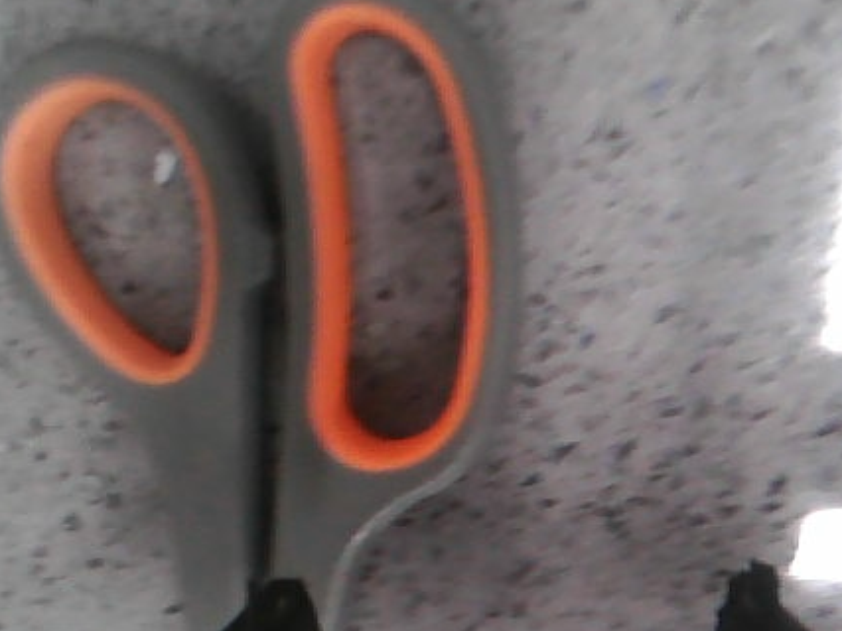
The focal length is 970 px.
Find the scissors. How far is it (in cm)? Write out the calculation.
Pixel: (277, 482)
Endpoints: (110, 395), (514, 196)
Size in the image = sqrt((514 - 110)^2 + (395 - 196)^2) = 450 px
Actual size ≈ 6.8 cm
Depth = focal length * actual size / size in the image = 970 * 6.8 / 450 = 14.7 cm
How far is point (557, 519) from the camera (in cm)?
15.0
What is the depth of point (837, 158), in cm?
13.4
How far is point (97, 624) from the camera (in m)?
0.16
